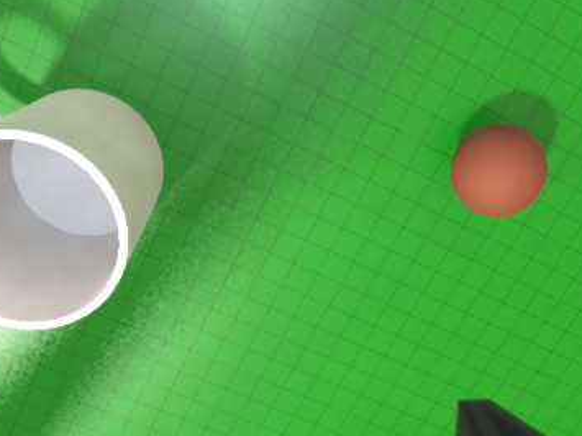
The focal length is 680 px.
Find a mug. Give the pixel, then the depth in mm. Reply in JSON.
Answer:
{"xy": [27, 199], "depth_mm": 327}

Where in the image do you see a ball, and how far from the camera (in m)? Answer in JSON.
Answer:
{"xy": [499, 169], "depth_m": 0.295}

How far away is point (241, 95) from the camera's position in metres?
0.32

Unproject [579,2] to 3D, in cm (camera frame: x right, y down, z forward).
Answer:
(13.1, -9.8, 31.5)

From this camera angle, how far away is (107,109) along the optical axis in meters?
0.29

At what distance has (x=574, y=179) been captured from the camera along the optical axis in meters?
0.34

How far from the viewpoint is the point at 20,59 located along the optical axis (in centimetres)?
31.1

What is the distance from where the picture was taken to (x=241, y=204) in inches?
13.28

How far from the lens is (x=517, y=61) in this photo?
1.056 feet

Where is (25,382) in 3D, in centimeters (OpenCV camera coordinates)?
(-14.4, 8.9, 36.3)

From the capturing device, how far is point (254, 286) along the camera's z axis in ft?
1.15

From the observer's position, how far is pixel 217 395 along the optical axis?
37.1 centimetres
